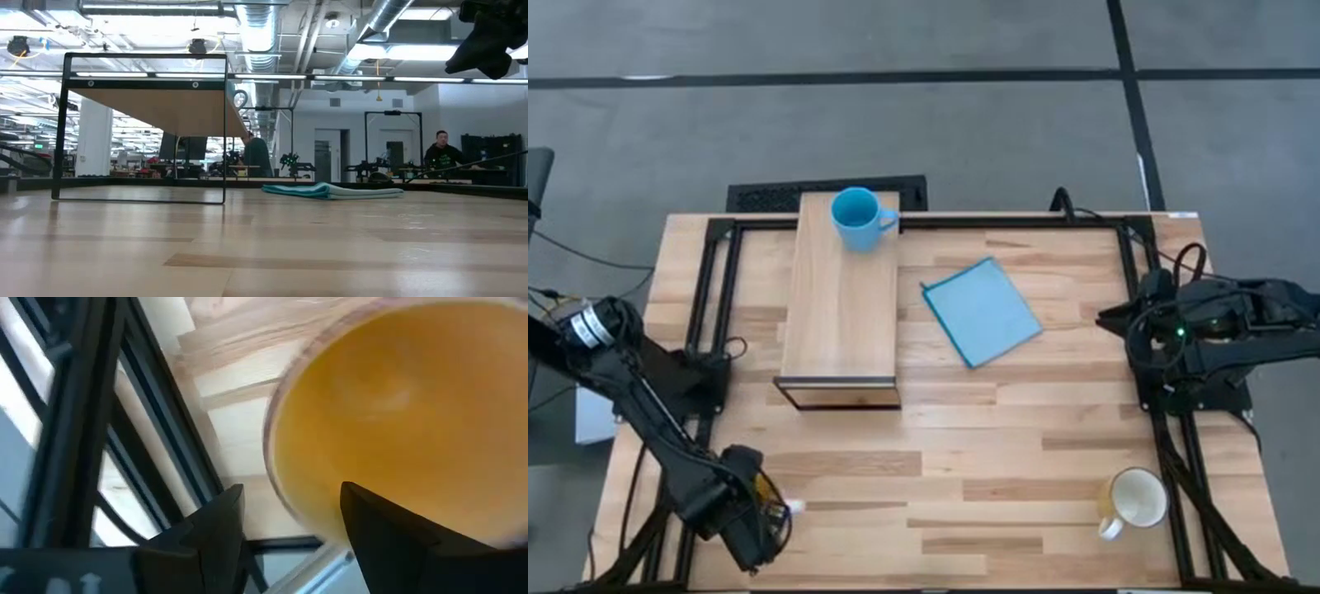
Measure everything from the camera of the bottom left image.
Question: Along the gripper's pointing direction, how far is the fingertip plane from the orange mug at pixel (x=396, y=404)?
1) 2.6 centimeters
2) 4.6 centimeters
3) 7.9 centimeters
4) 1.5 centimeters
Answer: 2

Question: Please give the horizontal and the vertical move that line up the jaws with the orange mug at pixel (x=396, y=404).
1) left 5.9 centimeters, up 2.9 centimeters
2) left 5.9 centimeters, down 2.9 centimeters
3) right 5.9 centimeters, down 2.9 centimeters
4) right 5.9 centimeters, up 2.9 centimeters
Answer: 4

